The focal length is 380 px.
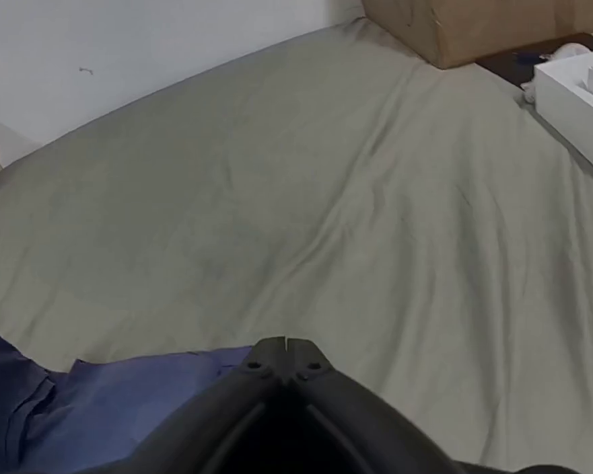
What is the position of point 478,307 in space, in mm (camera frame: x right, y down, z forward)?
(137, 57, 269)

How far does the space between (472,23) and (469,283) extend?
0.496 m

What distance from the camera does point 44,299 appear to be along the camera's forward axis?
453 millimetres

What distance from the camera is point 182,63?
1.119 metres

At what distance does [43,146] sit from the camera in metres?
1.199

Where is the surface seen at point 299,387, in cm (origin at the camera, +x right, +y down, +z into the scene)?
(0.1, 3.4, 8.4)

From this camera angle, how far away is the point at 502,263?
28.8 cm

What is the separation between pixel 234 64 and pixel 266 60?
138mm

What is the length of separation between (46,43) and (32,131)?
0.361 m

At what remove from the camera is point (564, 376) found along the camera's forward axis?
20.7 cm

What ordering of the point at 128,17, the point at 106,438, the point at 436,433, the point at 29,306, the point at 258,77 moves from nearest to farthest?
the point at 436,433, the point at 106,438, the point at 29,306, the point at 258,77, the point at 128,17

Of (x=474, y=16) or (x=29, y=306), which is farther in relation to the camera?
(x=474, y=16)

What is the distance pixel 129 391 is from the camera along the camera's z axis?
0.266 meters

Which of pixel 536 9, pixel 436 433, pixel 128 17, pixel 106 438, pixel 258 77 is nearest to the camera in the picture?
pixel 436 433

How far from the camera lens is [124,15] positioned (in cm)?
99.1

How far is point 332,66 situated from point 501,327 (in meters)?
0.668

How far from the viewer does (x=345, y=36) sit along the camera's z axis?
2.996 feet

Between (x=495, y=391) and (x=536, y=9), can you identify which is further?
(x=536, y=9)

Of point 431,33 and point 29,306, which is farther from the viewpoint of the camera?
point 431,33

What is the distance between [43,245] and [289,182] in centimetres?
45.2

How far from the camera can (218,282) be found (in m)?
0.381

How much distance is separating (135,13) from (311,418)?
1.278m

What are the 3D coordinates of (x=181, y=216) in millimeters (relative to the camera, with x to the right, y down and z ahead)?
(-153, -26, 496)
